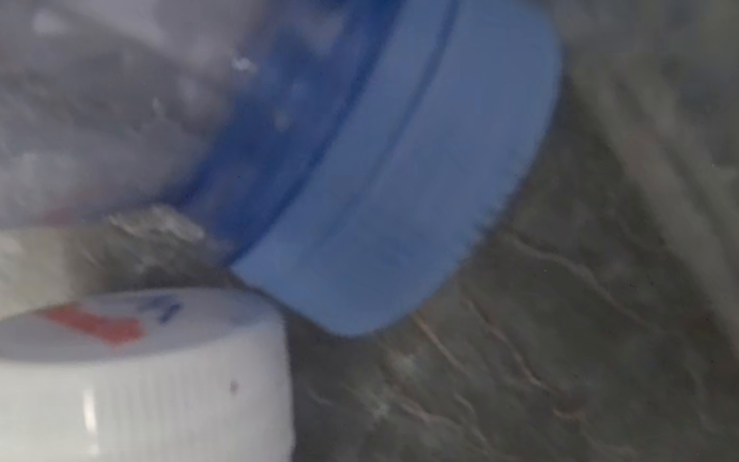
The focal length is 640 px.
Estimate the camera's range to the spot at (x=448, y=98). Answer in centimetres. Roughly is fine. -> 5
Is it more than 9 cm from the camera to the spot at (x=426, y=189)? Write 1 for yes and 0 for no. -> 0
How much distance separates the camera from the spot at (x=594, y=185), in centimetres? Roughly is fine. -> 10
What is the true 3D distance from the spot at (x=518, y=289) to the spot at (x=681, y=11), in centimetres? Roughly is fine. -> 4
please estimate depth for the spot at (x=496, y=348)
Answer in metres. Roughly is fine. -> 0.10
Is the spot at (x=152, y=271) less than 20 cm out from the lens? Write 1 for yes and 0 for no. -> 1
